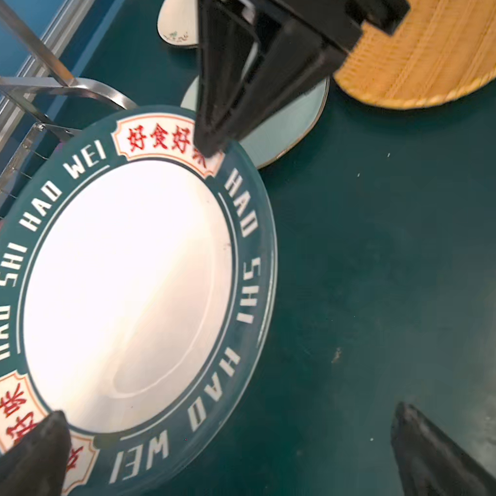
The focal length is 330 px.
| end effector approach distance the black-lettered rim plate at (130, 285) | 94 mm |
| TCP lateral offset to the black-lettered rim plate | 53 mm left |
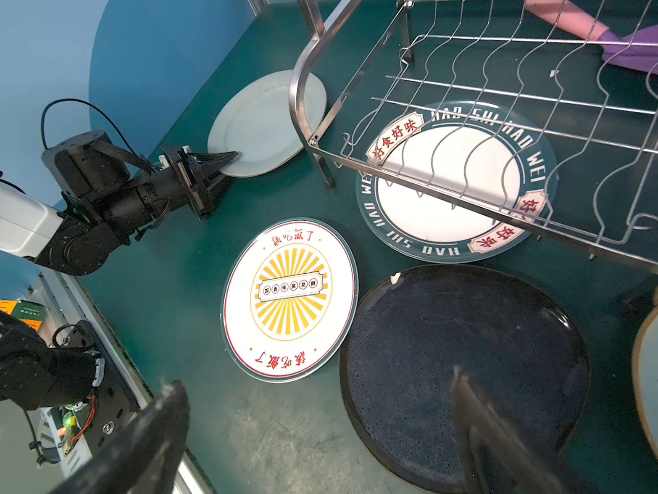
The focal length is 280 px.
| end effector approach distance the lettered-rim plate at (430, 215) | 226 mm |
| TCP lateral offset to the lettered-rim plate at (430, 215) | 134 mm right |
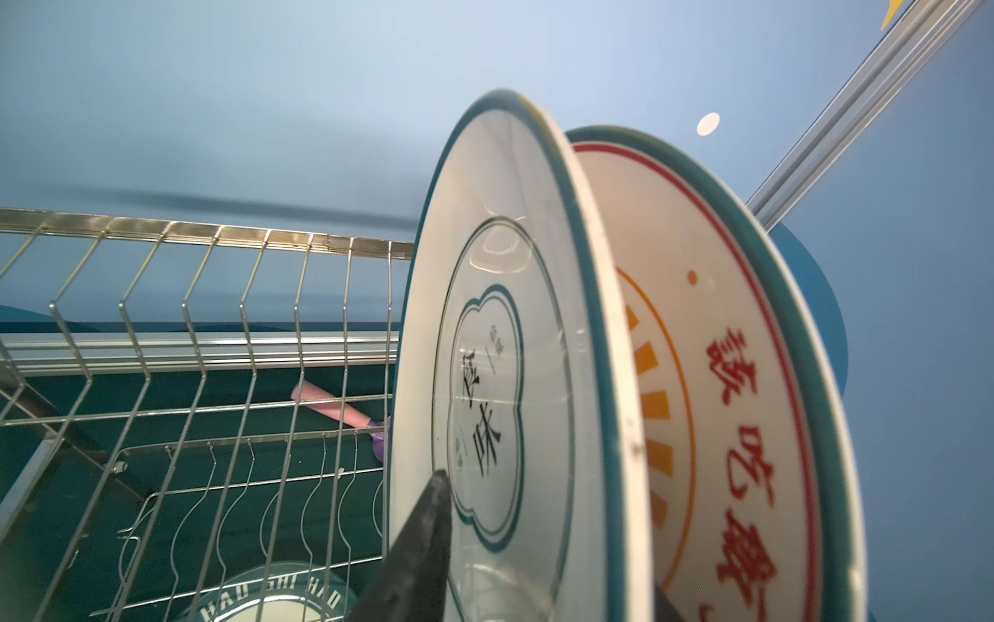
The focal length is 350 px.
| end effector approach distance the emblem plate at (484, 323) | 58 mm |
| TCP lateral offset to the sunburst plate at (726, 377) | 51 mm right |
